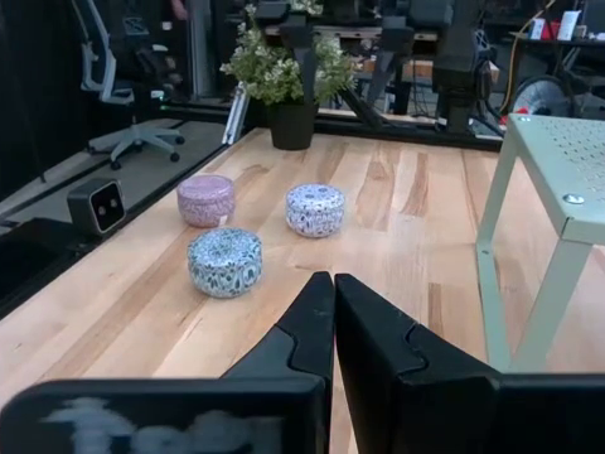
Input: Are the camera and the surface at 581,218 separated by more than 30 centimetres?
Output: no
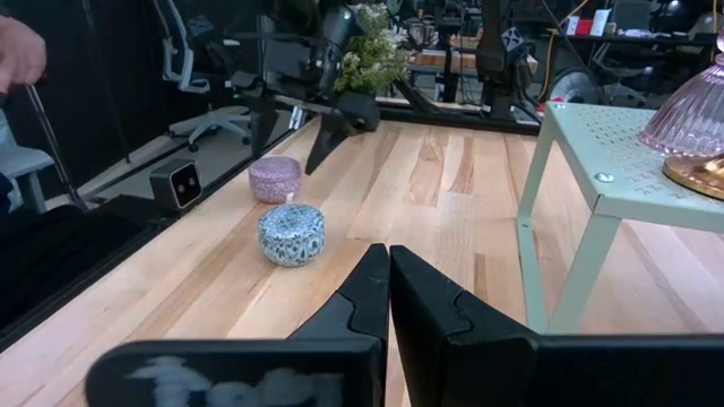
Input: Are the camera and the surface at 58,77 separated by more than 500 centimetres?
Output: no
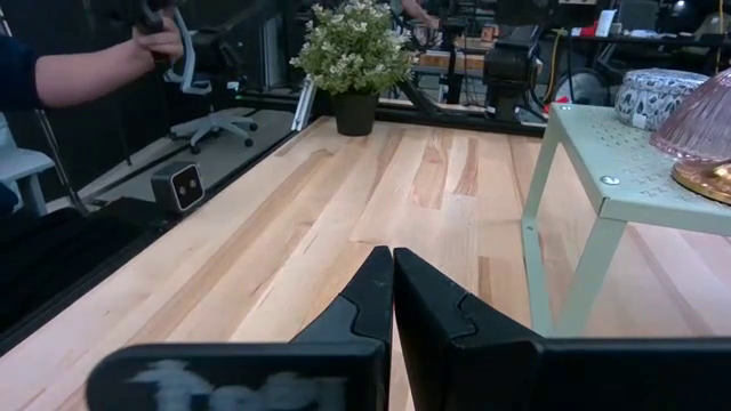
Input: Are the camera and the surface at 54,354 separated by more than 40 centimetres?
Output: no
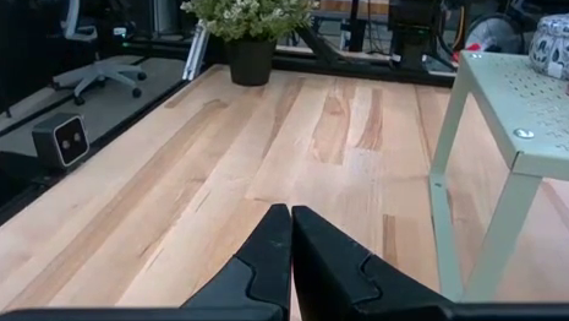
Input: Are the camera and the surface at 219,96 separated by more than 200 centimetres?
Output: no
